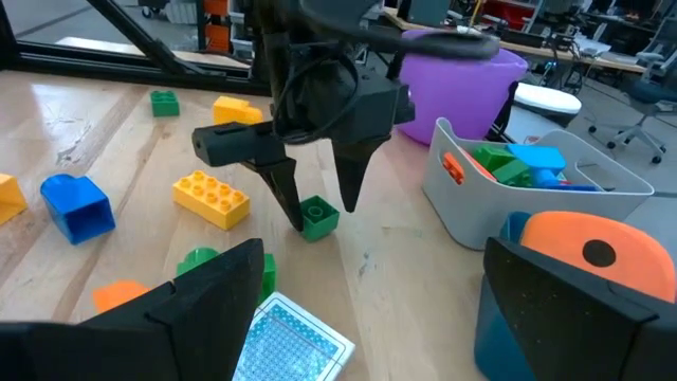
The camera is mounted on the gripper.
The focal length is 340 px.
closest between the surface at (495, 328) and the surface at (313, 280) ... The surface at (495, 328).
proximity winner the surface at (363, 342) vs the surface at (515, 46) ... The surface at (363, 342).
camera range to the surface at (587, 52) ... 2.251 metres.
the surface at (394, 287) camera distance ... 0.281 metres.
camera-to-surface at (329, 103) distance ... 0.209 metres.
real distance the surface at (313, 280) to the surface at (363, 342) ... 0.061 metres.
